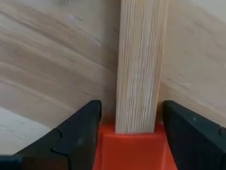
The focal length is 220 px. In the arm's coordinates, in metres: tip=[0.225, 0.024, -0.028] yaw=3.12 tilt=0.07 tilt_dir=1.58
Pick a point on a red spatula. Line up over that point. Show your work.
Red spatula: pixel (137, 150)
Going straight down, the gripper lands at: (133, 107)
Gap right in the picture ≈ 0.001 m
Gap up in the picture ≈ -0.009 m
Picture right, in the arm's axes = (cos(yaw), sin(yaw)) = (cos(3.12), sin(3.12)) = (-1.000, 0.022)
Picture up, in the arm's axes = (-sin(yaw), cos(yaw)) = (-0.022, -1.000)
Move = gap right × picture right + gap up × picture up = 0.001 × (-1.000, 0.022) + (-0.009) × (-0.022, -1.000) = (-0.001, 0.009) m
Target = tip + move = (0.225, 0.024) + (-0.001, 0.009) = (0.224, 0.033) m
Length of the move = √((-0.001)² + 0.009²) = 0.009 m
Already lined up (within 0.02 m)? 0.009 < 0.02, so yes
